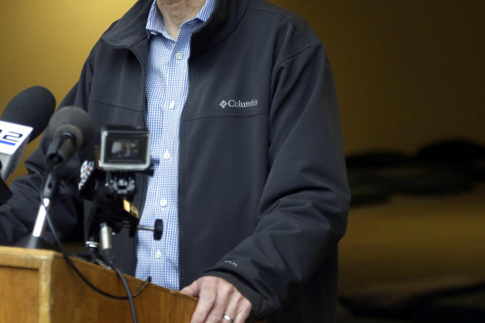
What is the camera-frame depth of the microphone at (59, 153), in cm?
407.8
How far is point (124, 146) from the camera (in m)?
4.09
